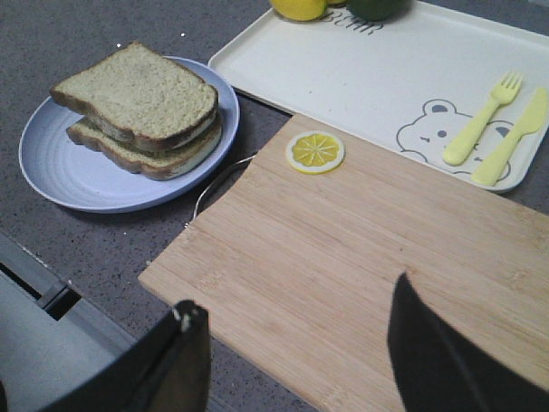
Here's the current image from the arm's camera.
Q: Would telling the robot to swing its gripper rightward in the camera frame send it toward it or away from it, with respect to the yellow cutlery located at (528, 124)?
A: Toward it.
Q: To approach the yellow cutlery from its side facing toward the gripper, should you come in from the right or left, in the camera's view?
A: Left.
